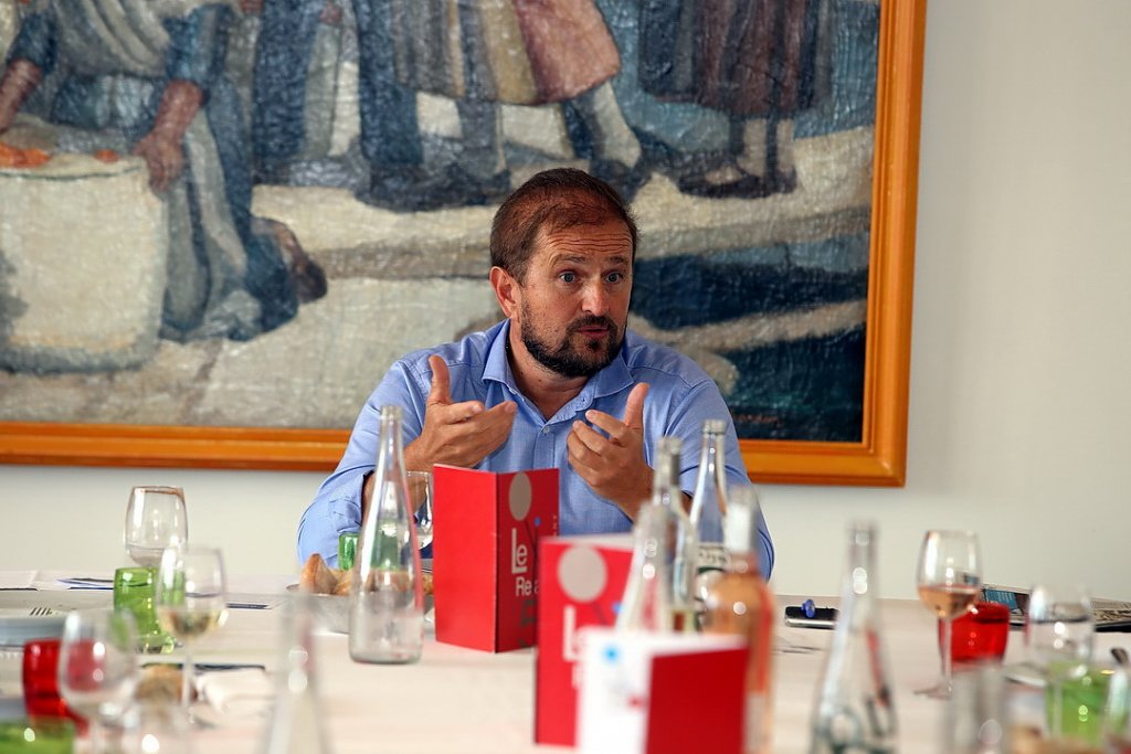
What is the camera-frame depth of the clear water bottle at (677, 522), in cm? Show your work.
Edge pixels: (662, 438), (690, 631)
Real span across the line of sight ≈ 21.5 cm
Span in pixels = √((690 − 662)² + (631 − 438)²) = 195 px
Focal length ≈ 4670 px
Distance from the camera = focal length × real span / span in pixels = 4670 × 21.5 / 195 = 514.9 cm
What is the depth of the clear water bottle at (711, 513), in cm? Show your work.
Edge pixels: (708, 419), (705, 600)
Real span across the line of sight ≈ 21.1 cm
Span in pixels = √((708 − 705)² + (600 − 419)²) = 181 px
Distance from the camera = focal length × real span / span in pixels = 4670 × 21.1 / 181 = 544.4 cm
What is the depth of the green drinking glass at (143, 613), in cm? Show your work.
Edge pixels: (129, 566), (151, 653)
Real span across the line of sight ≈ 10.5 cm
Span in pixels = √((151 − 129)² + (653 − 566)²) = 90 px
Distance from the camera = focal length × real span / span in pixels = 4670 × 10.5 / 90 = 544.8 cm
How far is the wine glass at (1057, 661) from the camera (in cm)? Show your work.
Edge pixels: (1065, 589), (1053, 737)
Real span across the line of sight ≈ 16.7 cm
Span in pixels = √((1065 − 1053)² + (737 − 589)²) = 148 px
Distance from the camera = focal length × real span / span in pixels = 4670 × 16.7 / 148 = 527.0 cm
